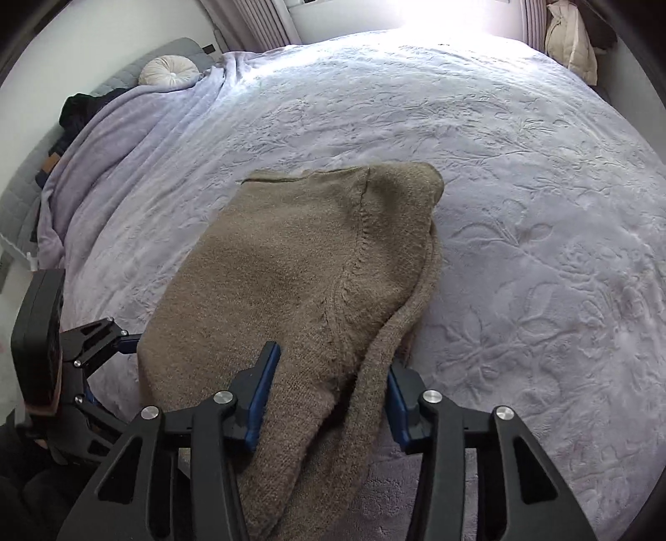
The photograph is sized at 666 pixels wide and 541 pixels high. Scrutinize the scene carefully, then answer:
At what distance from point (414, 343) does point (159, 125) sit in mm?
1051

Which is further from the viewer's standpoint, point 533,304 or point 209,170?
point 209,170

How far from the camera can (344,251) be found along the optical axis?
0.491 ft

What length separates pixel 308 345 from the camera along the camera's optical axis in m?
0.115

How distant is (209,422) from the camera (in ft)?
0.207

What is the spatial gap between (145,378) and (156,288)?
0.510 ft

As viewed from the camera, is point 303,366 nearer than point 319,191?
Yes

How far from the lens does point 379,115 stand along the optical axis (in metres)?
0.311

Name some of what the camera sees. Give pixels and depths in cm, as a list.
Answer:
- lavender bedspread (520, 175): 18.8 cm
- tan knit sweater (300, 266): 15.6 cm

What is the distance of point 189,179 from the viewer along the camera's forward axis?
0.395 m

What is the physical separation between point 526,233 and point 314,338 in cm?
18.8

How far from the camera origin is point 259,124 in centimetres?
42.4

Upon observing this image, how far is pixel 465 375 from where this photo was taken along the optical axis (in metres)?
0.132

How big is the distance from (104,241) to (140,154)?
0.395 meters

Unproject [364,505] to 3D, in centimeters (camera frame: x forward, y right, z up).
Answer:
(11.0, 2.3, -13.0)

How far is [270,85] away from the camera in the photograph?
1.975 feet

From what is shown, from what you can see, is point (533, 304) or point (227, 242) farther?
point (227, 242)

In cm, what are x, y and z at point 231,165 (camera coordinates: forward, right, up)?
(36.2, -14.9, 18.9)
